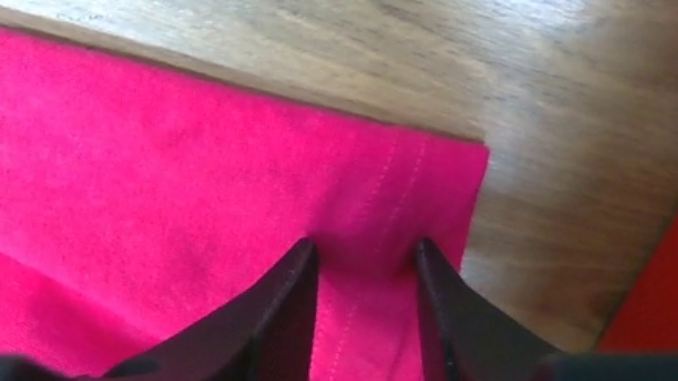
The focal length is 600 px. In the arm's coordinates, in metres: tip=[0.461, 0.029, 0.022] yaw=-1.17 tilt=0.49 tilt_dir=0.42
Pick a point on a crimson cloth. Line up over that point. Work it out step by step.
Crimson cloth: pixel (88, 198)
Spot straight below the gripper: (363, 251)
Offset right in the picture ≈ -0.065 m
Offset up in the picture ≈ 0.016 m
Picture right, in the arm's axes = (cos(yaw), sin(yaw)) = (cos(-1.17), sin(-1.17)) = (0.390, -0.921)
Picture up, in the arm's axes = (-sin(yaw), cos(yaw)) = (0.921, 0.390)
Move = offset right * picture right + offset up * picture up = -0.065 * (0.390, -0.921) + 0.016 * (0.921, 0.390) = (-0.011, 0.066) m
Target = tip + move = (0.461, 0.029) + (-0.011, 0.066) = (0.450, 0.095) m
Length of the move = sqrt((-0.011)^2 + 0.066^2) = 0.067 m
Lined up before the move (within 0.02 m)? 0.067 >= 0.02, so no
